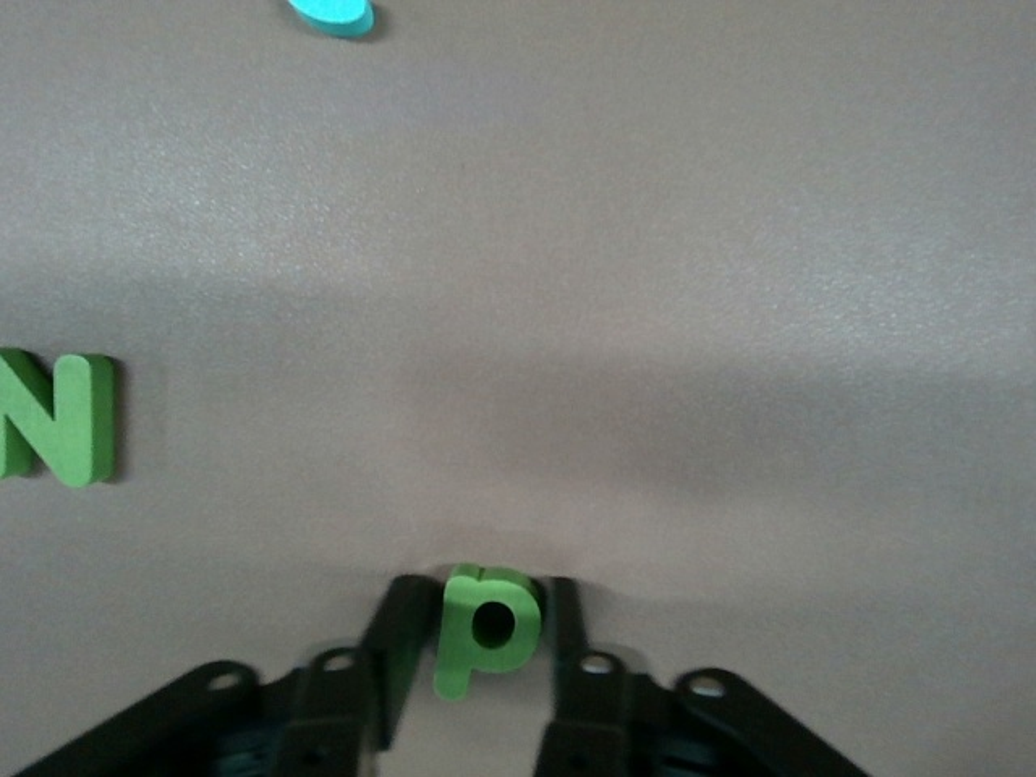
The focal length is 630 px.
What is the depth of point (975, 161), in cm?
14.2
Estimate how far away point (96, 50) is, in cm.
14.1
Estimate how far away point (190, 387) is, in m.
0.150
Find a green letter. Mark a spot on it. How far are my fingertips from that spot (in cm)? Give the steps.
Where the fingertips would meet: pixel (483, 632), depth ≈ 16.4 cm
Green letter: pixel (62, 421), depth ≈ 14.4 cm
Forward = object depth - fingertip depth = 14.4 - 16.4 = -2.0 cm
Right of the fingertips ≈ -9.7 cm
Down from the fingertips ≈ -5.6 cm
Total distance = sqrt(forward^2 + right^2 + down^2) = sqrt((-2.0)^2 + (-9.7)^2 + (-5.6)^2) = 11.4 cm
